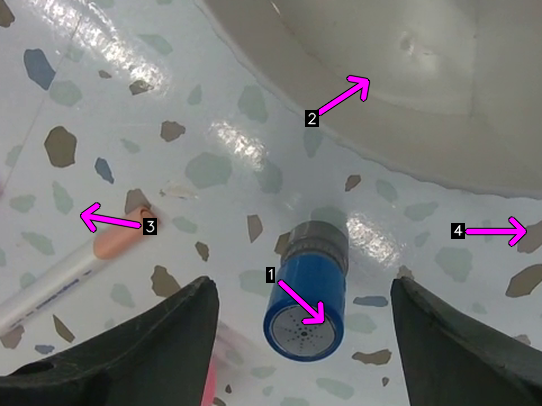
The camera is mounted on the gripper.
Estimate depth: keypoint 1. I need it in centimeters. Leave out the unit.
14.3
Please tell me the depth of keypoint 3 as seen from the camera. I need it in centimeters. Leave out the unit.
21.3
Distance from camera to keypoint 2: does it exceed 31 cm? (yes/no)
no
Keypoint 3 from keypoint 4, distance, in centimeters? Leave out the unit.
19.8
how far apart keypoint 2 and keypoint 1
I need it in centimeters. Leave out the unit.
8.2
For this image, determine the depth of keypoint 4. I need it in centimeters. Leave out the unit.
18.1
